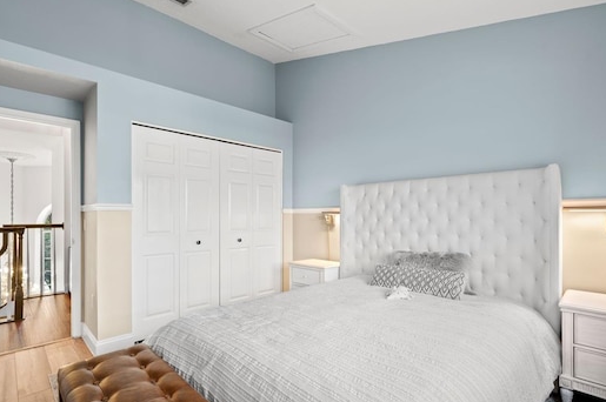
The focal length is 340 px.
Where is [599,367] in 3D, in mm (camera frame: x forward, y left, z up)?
(2070, -1759, -993)

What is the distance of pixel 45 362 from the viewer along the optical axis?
2663mm

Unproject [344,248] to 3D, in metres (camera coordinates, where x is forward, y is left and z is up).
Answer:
(3.62, -0.43, -0.51)

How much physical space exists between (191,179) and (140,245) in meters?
0.80

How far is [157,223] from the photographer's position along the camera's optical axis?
316 centimetres

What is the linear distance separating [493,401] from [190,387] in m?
1.22

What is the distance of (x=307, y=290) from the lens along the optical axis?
2597 mm

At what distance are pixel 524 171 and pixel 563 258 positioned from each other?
0.70 meters

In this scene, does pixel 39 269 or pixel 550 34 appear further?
pixel 39 269

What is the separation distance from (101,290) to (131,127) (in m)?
1.43

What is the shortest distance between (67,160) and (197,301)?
285 centimetres

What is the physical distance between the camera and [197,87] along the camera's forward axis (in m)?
3.97

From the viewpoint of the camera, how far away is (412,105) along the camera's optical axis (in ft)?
11.2

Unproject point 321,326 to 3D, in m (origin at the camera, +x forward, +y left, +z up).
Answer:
(1.77, -0.10, -0.65)

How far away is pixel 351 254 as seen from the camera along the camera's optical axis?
3.57m

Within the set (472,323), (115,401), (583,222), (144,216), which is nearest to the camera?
(115,401)

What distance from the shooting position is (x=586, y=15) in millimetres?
2629

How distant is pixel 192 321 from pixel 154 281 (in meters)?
1.46

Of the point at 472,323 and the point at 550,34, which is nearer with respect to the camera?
the point at 472,323

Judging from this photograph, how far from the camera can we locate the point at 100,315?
2.79m

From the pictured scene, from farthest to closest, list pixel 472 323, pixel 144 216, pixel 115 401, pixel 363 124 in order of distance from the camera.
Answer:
pixel 363 124
pixel 144 216
pixel 472 323
pixel 115 401

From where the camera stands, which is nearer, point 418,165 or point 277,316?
point 277,316

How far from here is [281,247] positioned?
170 inches
